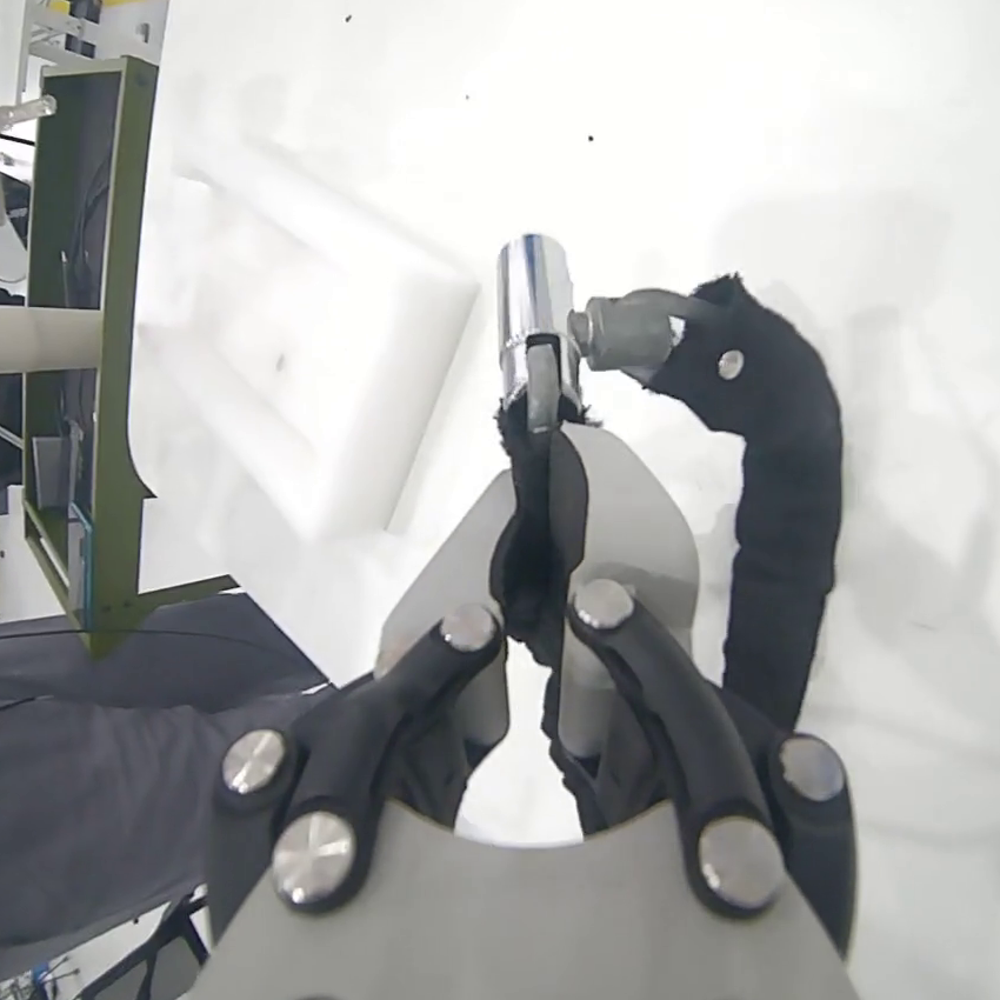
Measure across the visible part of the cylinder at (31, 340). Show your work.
Physical size ~ 7.3 cm
Endpoints: (31, 307), (31, 371)
Apparent size = 371 - 307 = 64 px
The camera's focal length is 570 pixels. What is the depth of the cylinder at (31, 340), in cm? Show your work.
Depth = focal length * physical size / apparent size = 570 * 7.3 / 64 = 65.0 cm
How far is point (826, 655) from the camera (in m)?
0.203
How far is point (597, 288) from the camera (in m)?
0.239
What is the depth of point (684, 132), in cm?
21.0
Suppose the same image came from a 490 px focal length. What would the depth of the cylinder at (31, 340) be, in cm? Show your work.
Depth = focal length * physical size / apparent size = 490 * 7.3 / 64 = 55.9 cm
